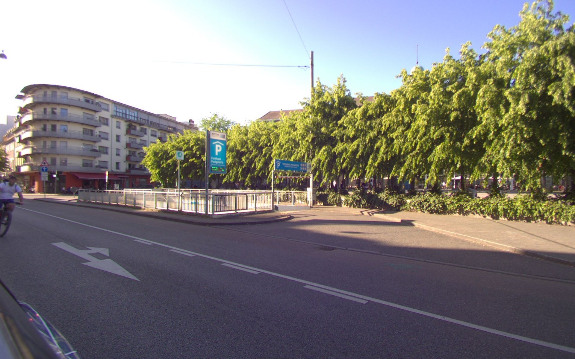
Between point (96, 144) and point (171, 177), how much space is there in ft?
106

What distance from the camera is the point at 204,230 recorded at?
10870 millimetres

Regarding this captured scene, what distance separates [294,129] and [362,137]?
715 centimetres

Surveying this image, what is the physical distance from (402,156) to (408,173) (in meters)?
0.99

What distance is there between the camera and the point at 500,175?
39.1ft

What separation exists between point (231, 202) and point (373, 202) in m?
8.18

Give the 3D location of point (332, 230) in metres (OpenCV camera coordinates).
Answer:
(1.74, 1.79, 10.60)

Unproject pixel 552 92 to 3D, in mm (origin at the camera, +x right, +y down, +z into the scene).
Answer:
(8729, -2705, 9695)

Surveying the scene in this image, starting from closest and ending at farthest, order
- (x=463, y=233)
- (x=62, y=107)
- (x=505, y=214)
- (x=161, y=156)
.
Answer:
(x=463, y=233) < (x=505, y=214) < (x=161, y=156) < (x=62, y=107)

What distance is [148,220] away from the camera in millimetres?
14383

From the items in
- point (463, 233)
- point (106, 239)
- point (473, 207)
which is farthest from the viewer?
point (473, 207)

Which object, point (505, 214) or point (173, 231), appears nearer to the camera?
point (173, 231)

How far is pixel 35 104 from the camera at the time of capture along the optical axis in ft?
167

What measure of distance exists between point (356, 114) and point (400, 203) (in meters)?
5.47

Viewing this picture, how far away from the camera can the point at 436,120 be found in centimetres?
1334

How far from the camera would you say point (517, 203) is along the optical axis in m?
11.6

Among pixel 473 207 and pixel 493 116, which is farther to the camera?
pixel 473 207

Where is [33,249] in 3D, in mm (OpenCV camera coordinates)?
(-5884, 1617, 7041)

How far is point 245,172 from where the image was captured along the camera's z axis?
28.4 m

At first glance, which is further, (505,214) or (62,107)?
(62,107)

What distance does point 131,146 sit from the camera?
64126 mm

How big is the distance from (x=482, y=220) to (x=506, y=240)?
4.05 metres

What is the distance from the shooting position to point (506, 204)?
1179 cm
